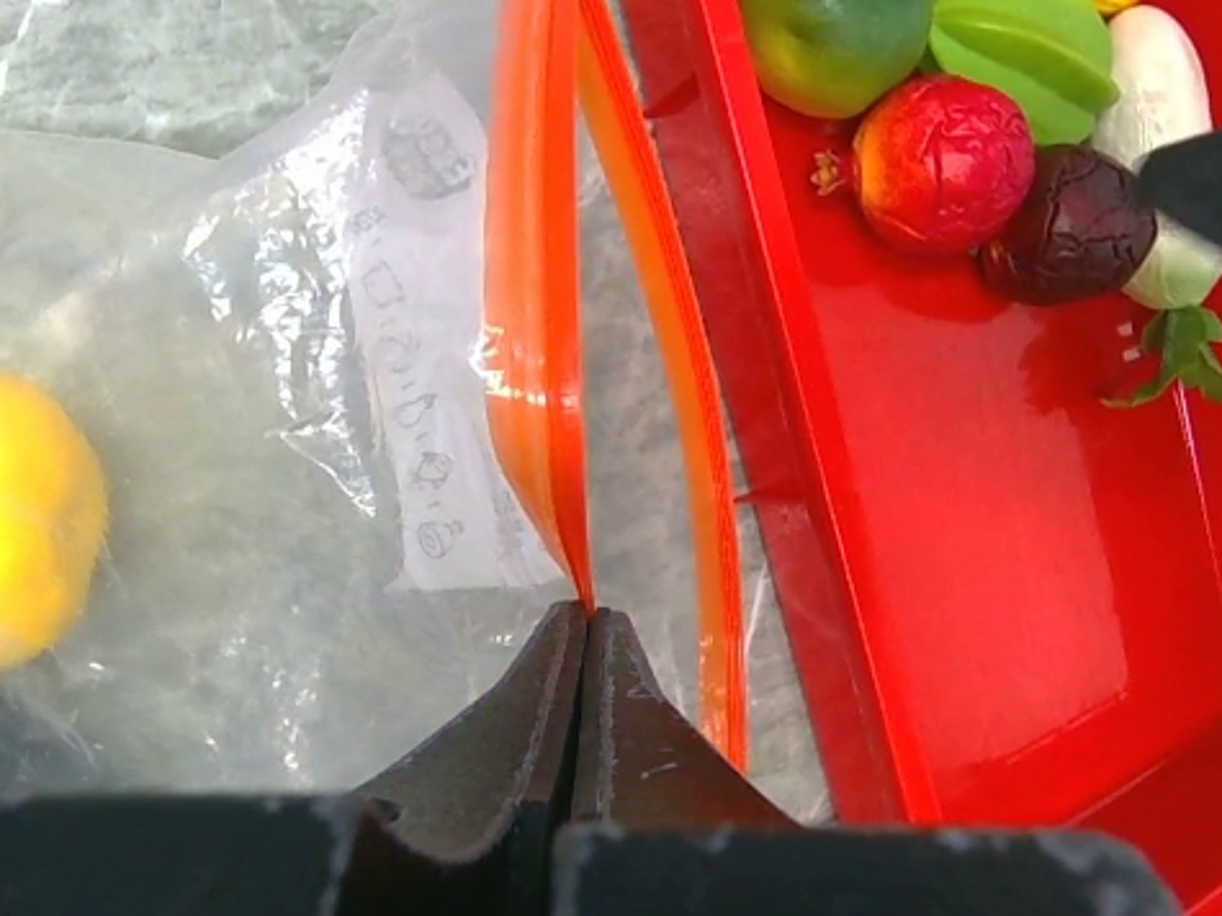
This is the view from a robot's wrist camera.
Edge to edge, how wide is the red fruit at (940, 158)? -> about 66 mm
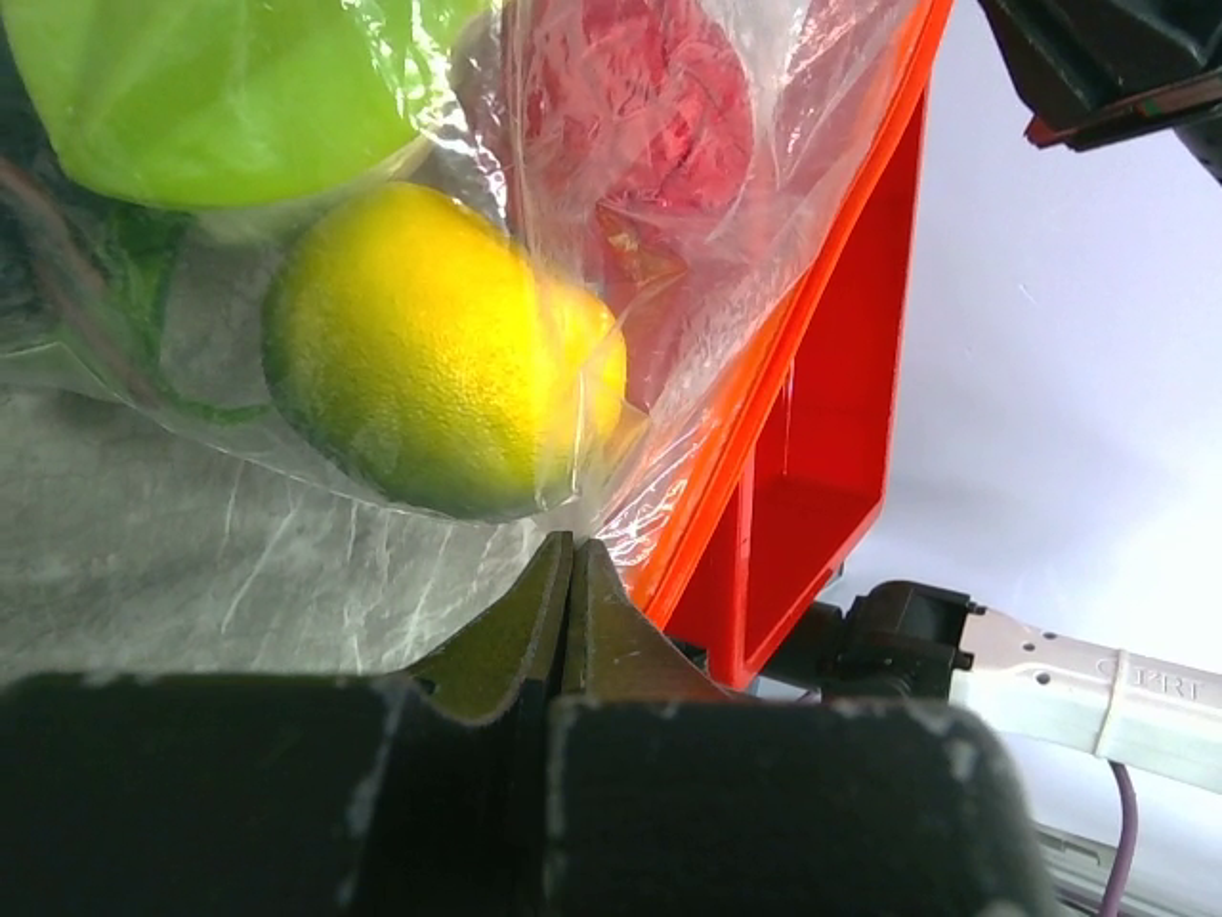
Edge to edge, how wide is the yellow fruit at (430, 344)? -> about 60 mm
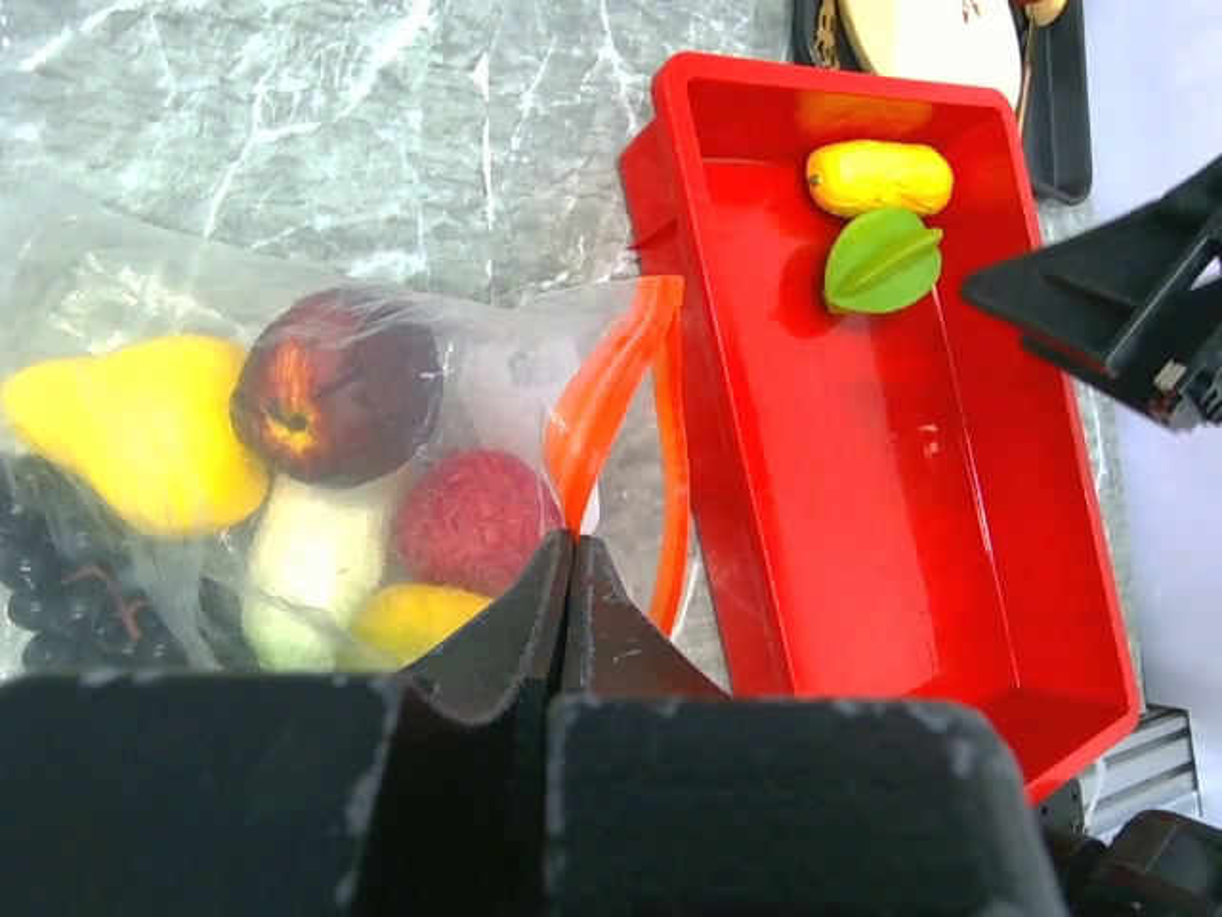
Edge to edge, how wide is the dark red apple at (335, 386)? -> about 73 mm
